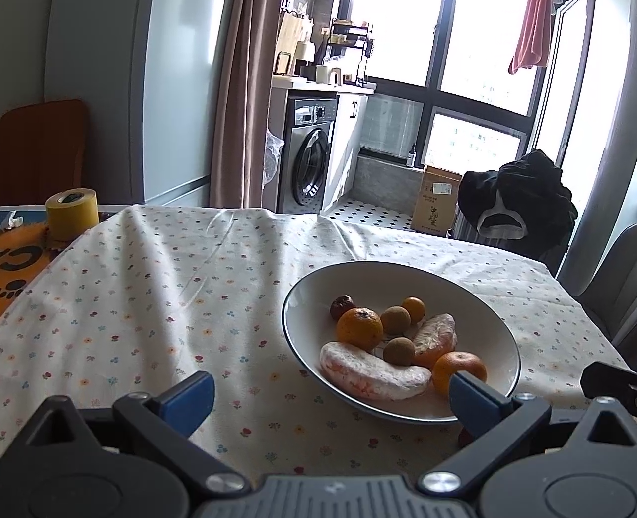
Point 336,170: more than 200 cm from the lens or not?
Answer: yep
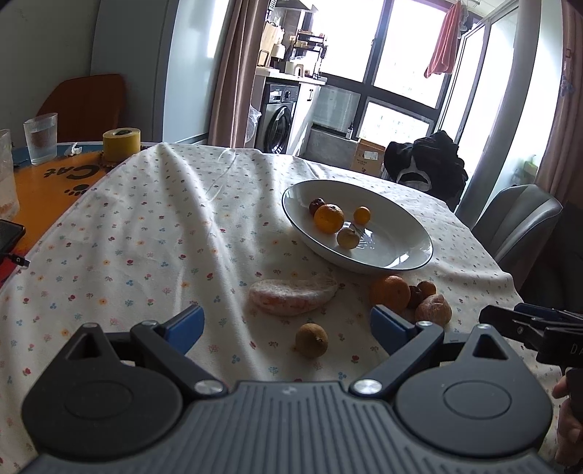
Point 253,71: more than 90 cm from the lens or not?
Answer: yep
